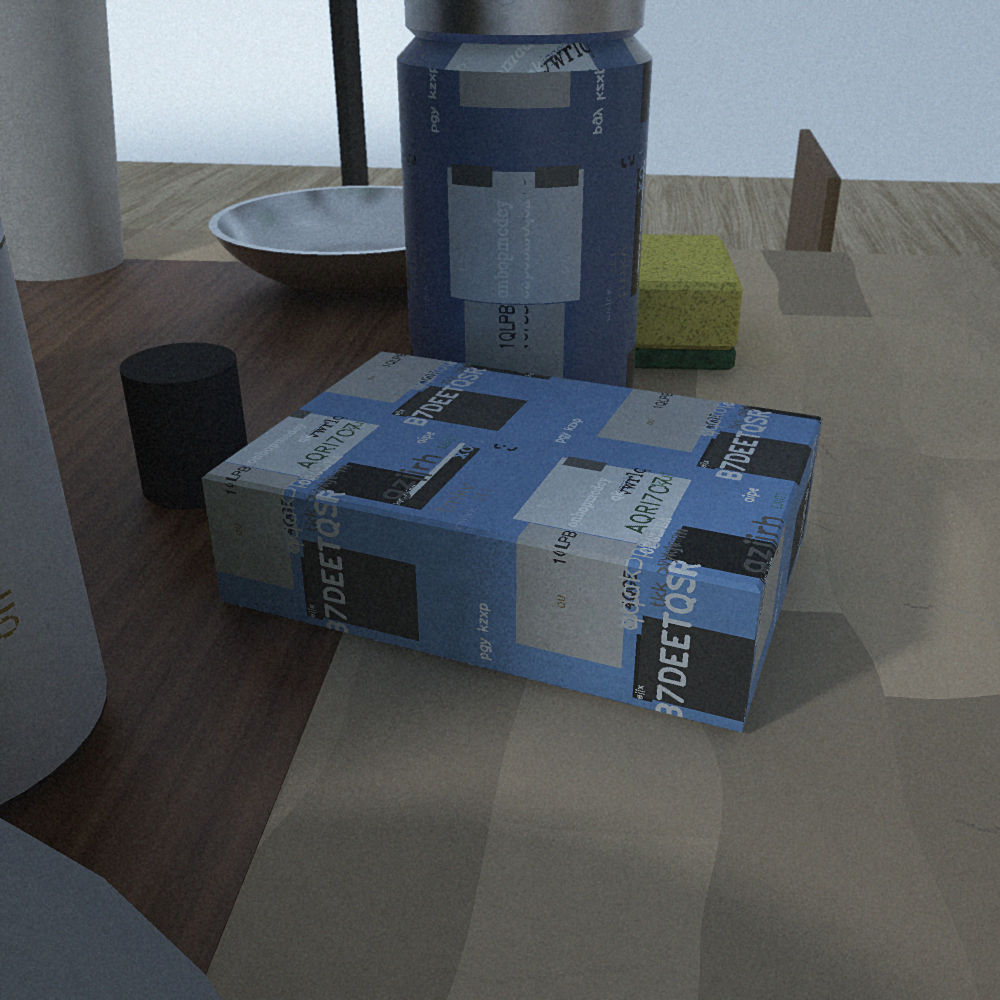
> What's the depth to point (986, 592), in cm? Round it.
21 centimetres
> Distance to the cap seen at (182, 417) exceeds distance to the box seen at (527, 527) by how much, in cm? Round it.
5 centimetres
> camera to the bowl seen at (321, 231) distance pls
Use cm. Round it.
43 centimetres
